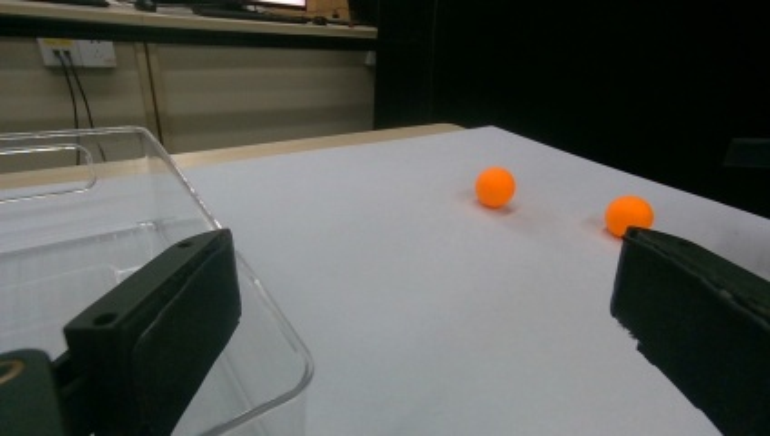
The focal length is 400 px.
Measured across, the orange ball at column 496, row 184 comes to 0.037 m.
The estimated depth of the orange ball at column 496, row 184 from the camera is 0.387 m.
